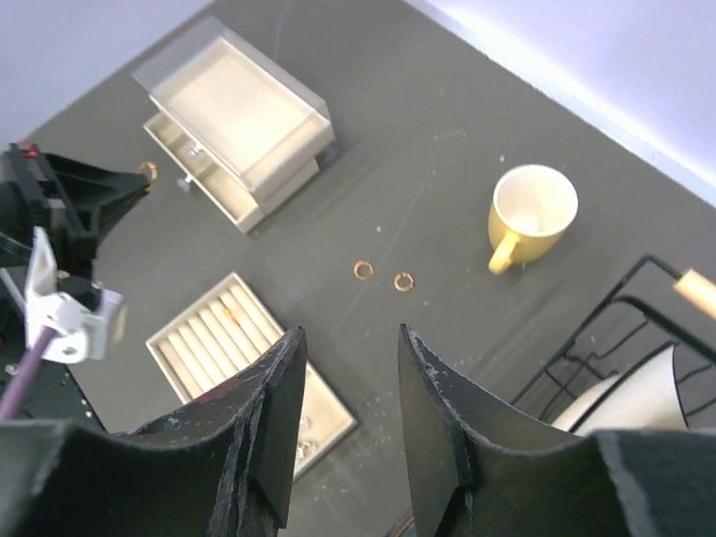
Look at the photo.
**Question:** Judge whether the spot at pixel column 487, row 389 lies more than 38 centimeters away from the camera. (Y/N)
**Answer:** Y

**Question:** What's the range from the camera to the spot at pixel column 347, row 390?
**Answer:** 51.0 centimeters

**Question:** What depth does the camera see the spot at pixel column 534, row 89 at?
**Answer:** 62.8 centimeters

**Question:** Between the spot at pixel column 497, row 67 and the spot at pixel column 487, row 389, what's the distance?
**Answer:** 45.2 centimeters

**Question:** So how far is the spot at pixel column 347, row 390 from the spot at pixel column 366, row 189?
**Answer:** 25.9 centimeters

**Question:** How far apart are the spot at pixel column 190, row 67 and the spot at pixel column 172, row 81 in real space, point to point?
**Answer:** 3.3 centimeters

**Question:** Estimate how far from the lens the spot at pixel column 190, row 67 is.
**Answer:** 63.4 centimeters

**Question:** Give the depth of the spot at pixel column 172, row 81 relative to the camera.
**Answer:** 62.7 centimeters

